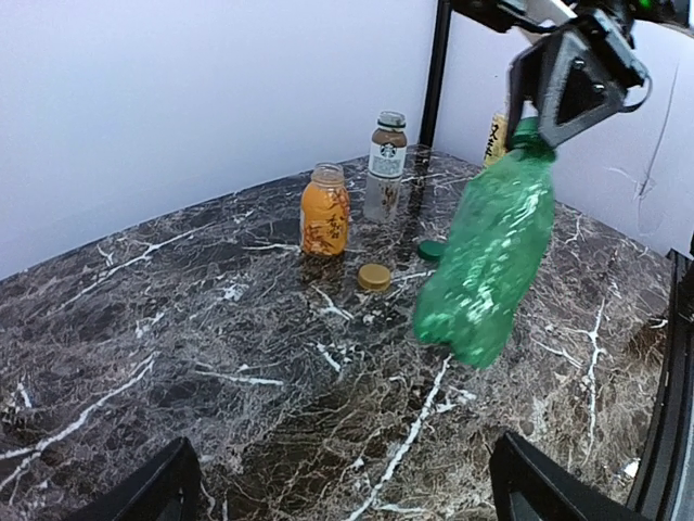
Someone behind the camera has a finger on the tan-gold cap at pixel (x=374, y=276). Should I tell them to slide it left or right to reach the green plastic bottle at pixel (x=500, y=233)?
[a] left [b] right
[b]
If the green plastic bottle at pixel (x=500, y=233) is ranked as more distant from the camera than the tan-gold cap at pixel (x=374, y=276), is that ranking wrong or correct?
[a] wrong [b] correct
[a]
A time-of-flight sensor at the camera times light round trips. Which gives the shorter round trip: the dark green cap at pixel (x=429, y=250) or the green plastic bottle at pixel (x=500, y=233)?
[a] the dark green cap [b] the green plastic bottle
[b]
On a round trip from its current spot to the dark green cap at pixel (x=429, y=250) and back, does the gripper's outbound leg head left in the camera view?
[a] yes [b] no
[b]
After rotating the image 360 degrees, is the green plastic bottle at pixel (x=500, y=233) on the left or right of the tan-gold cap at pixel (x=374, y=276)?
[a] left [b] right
[b]
